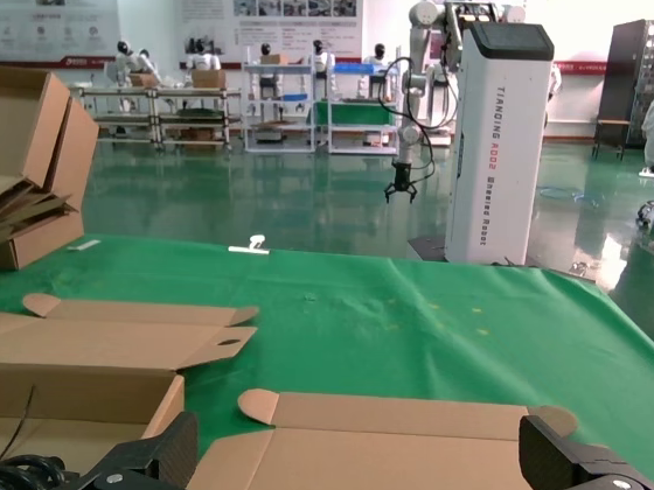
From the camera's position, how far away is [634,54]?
14.946ft

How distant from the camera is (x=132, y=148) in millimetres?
5526

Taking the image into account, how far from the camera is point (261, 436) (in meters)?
0.397

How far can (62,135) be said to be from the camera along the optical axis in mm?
748

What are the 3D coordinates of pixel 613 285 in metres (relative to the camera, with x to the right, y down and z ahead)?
(1.396, 0.196, 2.166)

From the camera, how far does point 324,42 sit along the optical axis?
217.05 inches

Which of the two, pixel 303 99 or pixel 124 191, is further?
pixel 303 99

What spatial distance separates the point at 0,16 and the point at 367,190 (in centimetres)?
517.8

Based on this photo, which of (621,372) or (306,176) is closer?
(621,372)

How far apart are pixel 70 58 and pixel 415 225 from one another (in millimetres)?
5106

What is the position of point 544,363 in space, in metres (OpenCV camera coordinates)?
(0.247, 0.135, 0.510)

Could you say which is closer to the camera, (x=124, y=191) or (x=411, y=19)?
(x=411, y=19)

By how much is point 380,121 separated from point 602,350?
4994 millimetres

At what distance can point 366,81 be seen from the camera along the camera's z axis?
539.9 centimetres

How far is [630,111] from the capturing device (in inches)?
183.66

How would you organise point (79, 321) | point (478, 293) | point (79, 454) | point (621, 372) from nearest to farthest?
1. point (79, 454)
2. point (621, 372)
3. point (79, 321)
4. point (478, 293)

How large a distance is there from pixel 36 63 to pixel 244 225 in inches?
182.71

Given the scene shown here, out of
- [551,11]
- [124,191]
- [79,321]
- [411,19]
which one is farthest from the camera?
[551,11]

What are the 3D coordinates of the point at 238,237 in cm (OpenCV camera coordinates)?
(-54.9, -4.8, 288.3)

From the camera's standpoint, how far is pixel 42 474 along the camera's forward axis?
31.9cm

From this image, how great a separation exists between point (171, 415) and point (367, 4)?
5.785 metres

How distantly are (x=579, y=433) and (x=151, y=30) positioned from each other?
250.30 inches

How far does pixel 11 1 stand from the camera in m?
5.555
